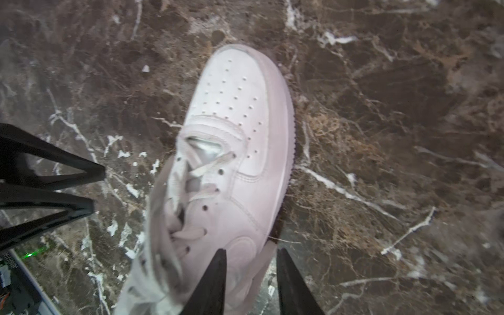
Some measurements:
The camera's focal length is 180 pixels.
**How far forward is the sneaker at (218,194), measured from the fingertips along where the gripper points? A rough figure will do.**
about 0.04 meters

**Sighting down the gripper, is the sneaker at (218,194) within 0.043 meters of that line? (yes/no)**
yes

